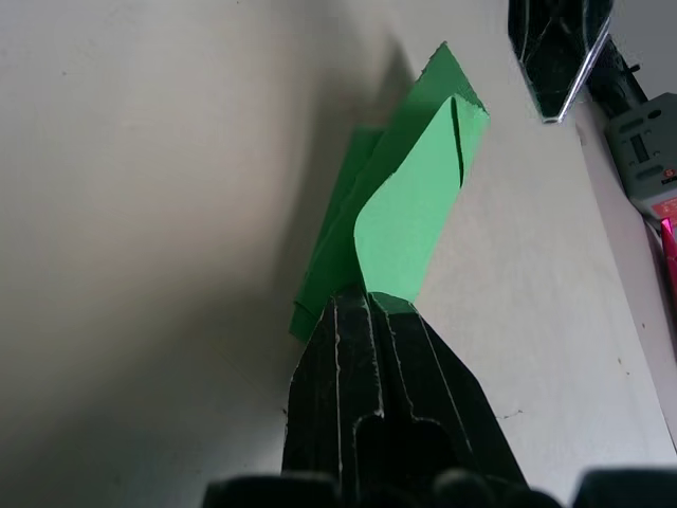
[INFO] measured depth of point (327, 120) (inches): 5.1
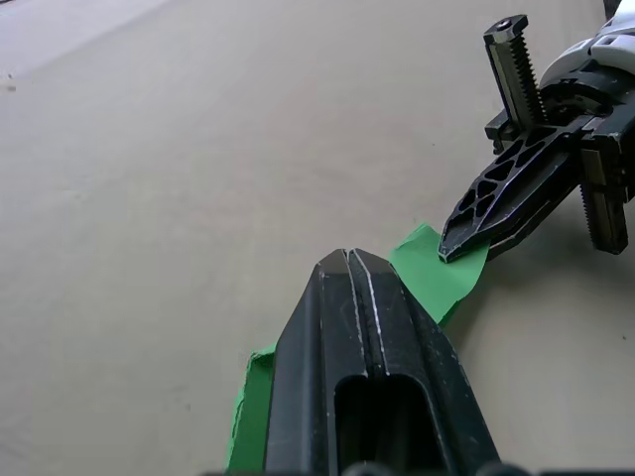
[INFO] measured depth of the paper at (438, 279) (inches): 6.3
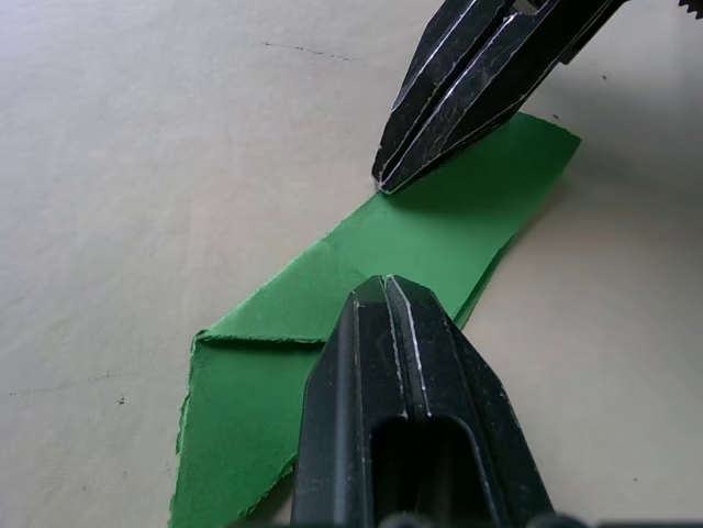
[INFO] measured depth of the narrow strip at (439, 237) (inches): 4.4
